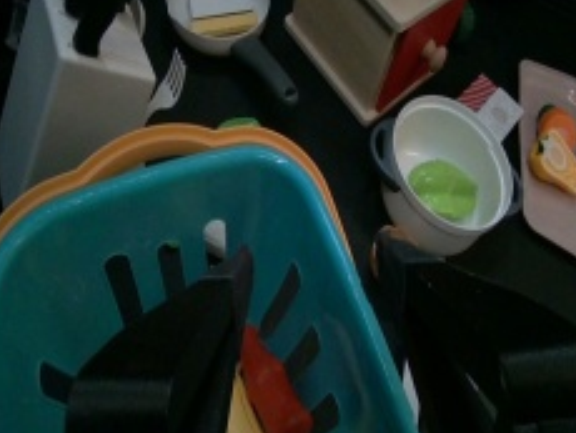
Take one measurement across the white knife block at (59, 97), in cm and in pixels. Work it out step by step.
Physical span: about 11.0 cm
Opposite edges: (8, 85), (147, 118)
Span in the image = sqrt((147 - 8)^2 + (118 - 85)^2) = 143 px
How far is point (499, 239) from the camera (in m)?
0.385
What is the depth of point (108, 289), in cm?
24.0
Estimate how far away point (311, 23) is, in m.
0.430
